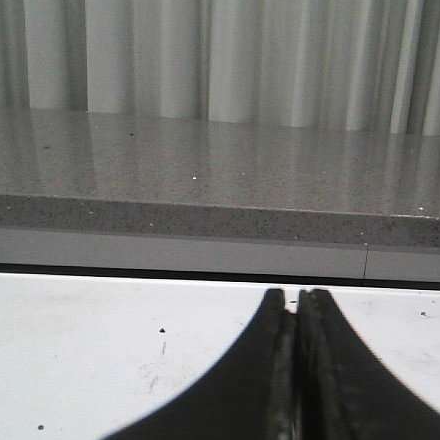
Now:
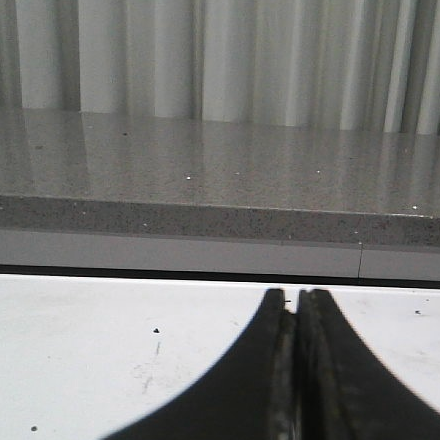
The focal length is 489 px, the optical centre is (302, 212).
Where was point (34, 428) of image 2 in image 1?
[41, 427]
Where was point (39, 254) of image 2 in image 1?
[46, 253]
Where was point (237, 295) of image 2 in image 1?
[243, 295]
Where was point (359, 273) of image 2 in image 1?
[364, 274]
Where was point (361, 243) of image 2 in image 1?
[367, 244]
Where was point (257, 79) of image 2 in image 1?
[263, 80]
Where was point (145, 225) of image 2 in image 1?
[151, 225]
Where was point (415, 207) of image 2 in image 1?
[421, 208]
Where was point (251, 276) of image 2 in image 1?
[257, 276]
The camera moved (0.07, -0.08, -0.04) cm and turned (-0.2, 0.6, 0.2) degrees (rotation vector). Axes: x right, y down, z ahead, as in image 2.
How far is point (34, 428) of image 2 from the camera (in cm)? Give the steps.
Same point in image 1: (41, 427)
Lens distortion: small
Corrected for the turn = (41, 427) rotated by (0.2, -0.6, -0.2) degrees = (36, 427)
Shift in x = 36 - 34 = 2 px, too small to triangulate
Estimated depth ≈ 35.2 cm
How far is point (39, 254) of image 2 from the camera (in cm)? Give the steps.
Same point in image 1: (46, 253)
Lens distortion: small
Corrected for the turn = (46, 253) rotated by (0.2, -0.6, -0.2) degrees = (40, 252)
Shift in y = 252 - 254 = -2 px, too small to triangulate
Estimated depth ≈ 57.2 cm
